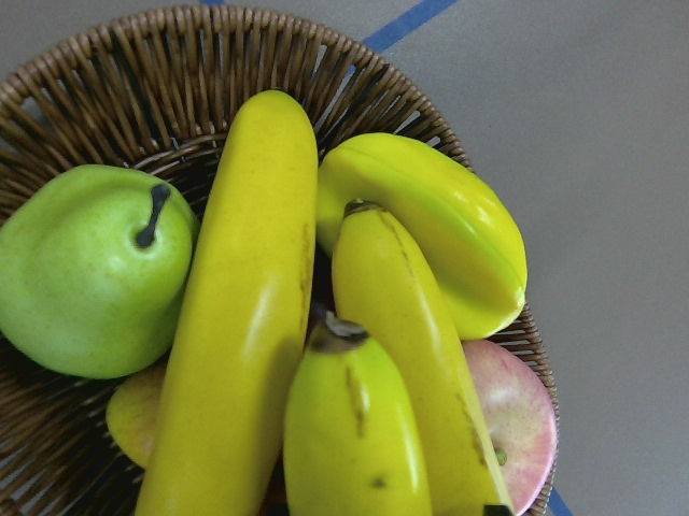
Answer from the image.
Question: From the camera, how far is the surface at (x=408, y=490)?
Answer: ~0.104 meters

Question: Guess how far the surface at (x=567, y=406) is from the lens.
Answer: ~0.310 meters

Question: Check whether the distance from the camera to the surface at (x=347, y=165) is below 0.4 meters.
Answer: yes

